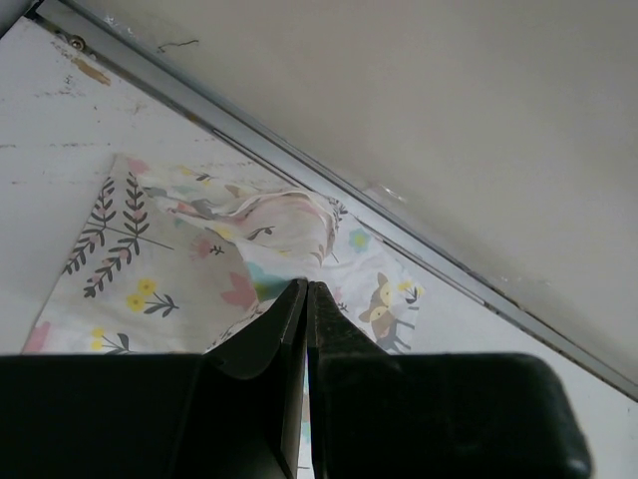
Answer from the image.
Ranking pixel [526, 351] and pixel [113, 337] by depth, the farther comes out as pixel [526, 351].
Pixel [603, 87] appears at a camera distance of 0.24 meters.
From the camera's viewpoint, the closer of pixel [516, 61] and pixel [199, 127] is pixel [516, 61].
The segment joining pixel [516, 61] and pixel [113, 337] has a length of 0.34 meters.
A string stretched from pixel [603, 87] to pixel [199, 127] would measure 0.32 meters.
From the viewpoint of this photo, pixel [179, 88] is 0.36 meters away.
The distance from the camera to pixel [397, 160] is 0.37 meters.
